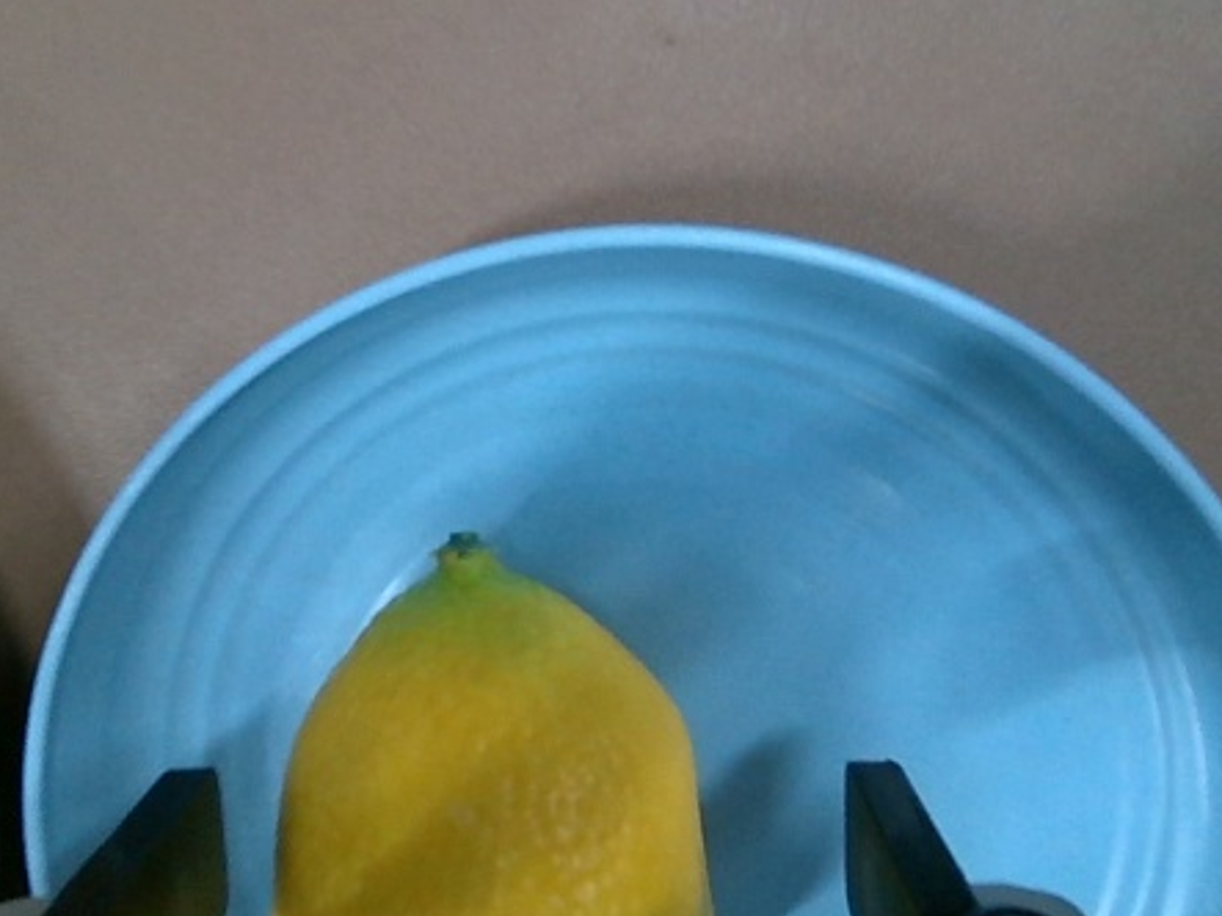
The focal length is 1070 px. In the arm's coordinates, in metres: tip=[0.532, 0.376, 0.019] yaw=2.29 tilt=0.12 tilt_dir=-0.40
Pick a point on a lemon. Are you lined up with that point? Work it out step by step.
Lemon: at (495, 856)
Spot straight below the gripper: (537, 779)
Error right in the picture ≈ 0.001 m
Error up in the picture ≈ 0.012 m (measured in the arm's xy plane; from this camera angle, the point appears below the landing spot)
Picture right, in the arm's axes = (cos(yaw), sin(yaw)) = (cos(2.29), sin(2.29)) = (-0.659, 0.752)
Picture up, in the arm's axes = (-sin(yaw), cos(yaw)) = (-0.752, -0.659)
Move = error right × picture right + error up × picture up = 0.001 × (-0.659, 0.752) + 0.012 × (-0.752, -0.659) = (-0.010, -0.007) m
Goal = tip + move = (0.532, 0.376) + (-0.010, -0.007) = (0.522, 0.369) m
Distance to move = √((-0.010)² + (-0.007)²) = 0.012 m
Lined up (within 0.02 m)? 0.012 < 0.02, so yes
